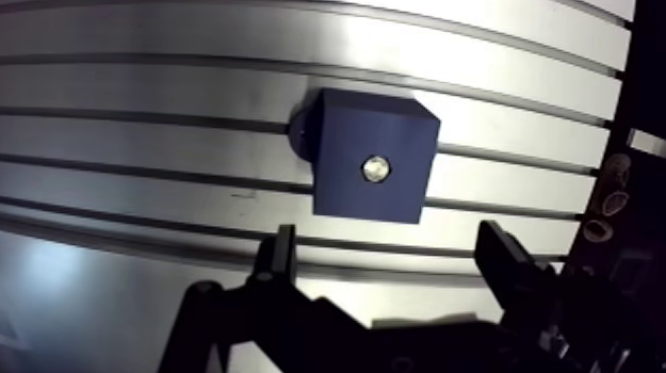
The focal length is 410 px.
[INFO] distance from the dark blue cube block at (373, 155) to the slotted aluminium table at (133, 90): 20.1 centimeters
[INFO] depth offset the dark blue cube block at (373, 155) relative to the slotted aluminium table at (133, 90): -4.3 centimeters
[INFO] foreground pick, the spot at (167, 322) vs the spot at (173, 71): the spot at (173, 71)
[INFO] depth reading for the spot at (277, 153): 32.9 centimeters
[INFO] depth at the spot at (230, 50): 29.2 centimeters
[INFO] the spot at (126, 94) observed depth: 30.1 centimeters
